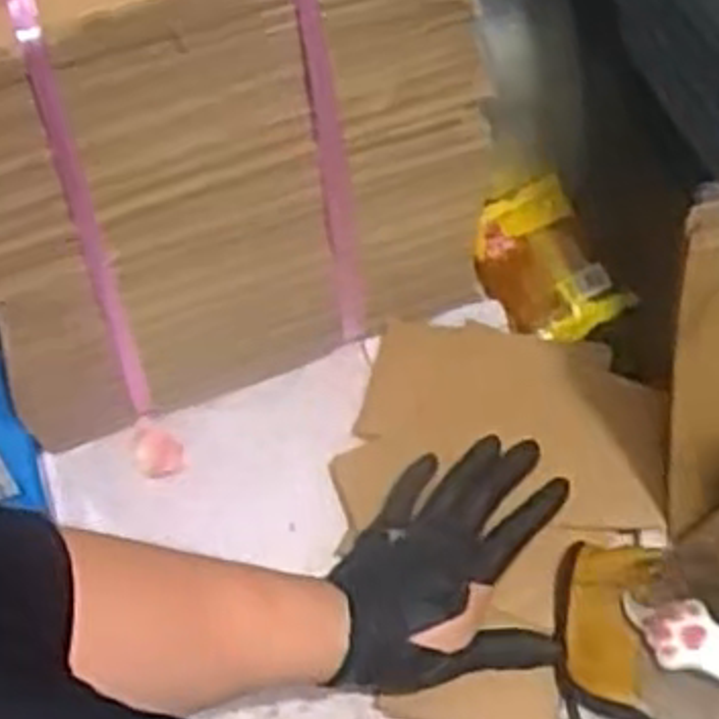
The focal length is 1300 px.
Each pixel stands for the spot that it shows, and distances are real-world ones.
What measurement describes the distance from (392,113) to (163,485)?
26.0cm

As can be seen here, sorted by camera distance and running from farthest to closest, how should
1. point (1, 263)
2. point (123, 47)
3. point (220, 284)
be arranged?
point (220, 284), point (1, 263), point (123, 47)

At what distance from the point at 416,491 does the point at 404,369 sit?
0.091 m

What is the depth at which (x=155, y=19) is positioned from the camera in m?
0.570

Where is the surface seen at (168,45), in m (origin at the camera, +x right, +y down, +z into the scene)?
(-0.086, -0.141, 0.581)

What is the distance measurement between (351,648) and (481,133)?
0.282 meters

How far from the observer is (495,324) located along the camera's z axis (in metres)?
0.799

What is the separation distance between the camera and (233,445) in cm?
77.7

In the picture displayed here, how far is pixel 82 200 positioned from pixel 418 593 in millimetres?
256

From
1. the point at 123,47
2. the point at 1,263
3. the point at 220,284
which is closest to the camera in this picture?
the point at 123,47

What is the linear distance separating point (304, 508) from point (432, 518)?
0.082 metres

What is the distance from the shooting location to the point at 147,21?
57.0 centimetres

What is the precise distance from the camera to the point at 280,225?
2.289ft

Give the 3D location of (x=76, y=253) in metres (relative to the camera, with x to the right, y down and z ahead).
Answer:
(-0.142, -0.053, 0.656)

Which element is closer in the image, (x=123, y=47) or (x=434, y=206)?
(x=123, y=47)

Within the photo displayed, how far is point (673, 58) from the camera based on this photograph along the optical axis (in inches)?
24.95

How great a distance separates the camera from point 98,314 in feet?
2.282

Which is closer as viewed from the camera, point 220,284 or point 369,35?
point 369,35

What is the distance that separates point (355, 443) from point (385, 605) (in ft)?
0.434

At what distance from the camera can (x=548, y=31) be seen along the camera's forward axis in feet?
2.504

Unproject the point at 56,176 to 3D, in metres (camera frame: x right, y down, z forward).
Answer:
(-0.144, -0.087, 0.618)

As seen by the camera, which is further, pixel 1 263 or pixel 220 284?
pixel 220 284

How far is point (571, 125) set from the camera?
80.7cm
